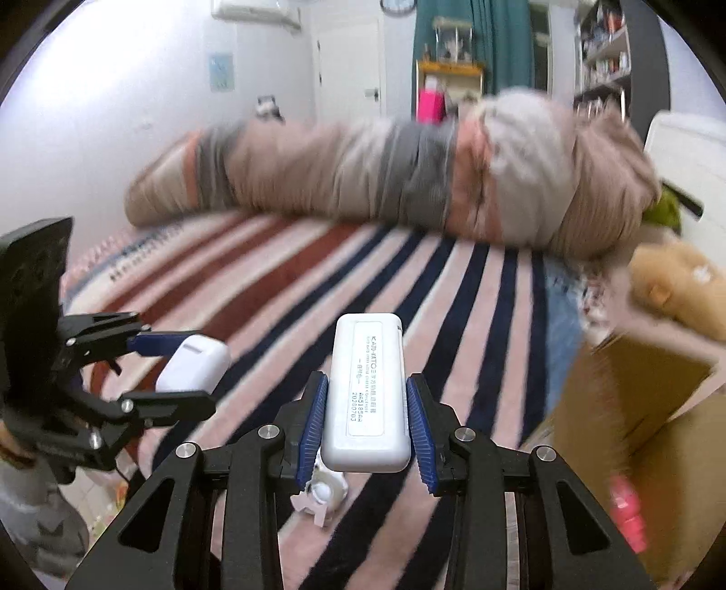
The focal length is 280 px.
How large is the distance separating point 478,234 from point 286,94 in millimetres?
3043

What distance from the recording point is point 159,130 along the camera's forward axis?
1.40 m

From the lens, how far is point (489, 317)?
38.7 cm

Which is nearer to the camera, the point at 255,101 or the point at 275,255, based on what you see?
the point at 275,255

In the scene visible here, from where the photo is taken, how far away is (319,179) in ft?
1.88

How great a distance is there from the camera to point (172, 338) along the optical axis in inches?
6.39

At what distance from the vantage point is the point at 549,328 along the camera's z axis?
36.1cm

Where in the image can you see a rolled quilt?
[386, 173]

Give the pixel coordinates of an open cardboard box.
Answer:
[635,409]

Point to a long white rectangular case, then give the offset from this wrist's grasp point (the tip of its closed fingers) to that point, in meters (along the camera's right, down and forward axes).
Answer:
[368,393], offset (0.001, -0.002, -0.018)

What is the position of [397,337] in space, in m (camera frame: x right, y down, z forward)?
(0.017, 0.014, 0.137)

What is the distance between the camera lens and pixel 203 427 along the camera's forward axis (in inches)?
9.90

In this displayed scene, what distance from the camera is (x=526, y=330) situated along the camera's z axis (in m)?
0.36

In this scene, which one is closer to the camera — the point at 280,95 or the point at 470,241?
the point at 470,241

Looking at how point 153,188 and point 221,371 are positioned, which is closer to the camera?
point 221,371

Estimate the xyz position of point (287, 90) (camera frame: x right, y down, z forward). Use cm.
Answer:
(-83.4, -243.1, 231.1)

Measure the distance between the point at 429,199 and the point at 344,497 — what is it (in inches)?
20.95

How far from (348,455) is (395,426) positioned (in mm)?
21

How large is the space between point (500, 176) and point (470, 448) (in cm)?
51.1

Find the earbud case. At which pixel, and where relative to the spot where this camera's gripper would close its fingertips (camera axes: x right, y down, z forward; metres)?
[193,368], offset (-0.100, -0.002, 0.010)

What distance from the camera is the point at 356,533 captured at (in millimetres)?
179

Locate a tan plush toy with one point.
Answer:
(676, 286)
